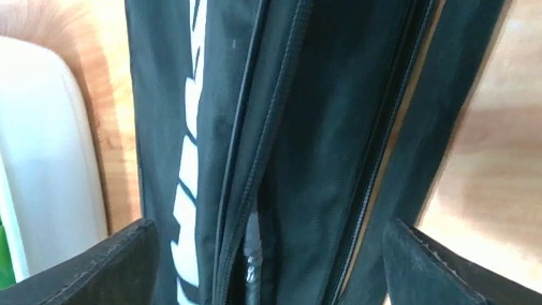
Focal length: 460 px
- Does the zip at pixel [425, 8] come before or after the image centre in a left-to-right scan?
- after
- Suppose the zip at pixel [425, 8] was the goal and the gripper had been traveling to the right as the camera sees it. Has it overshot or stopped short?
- stopped short
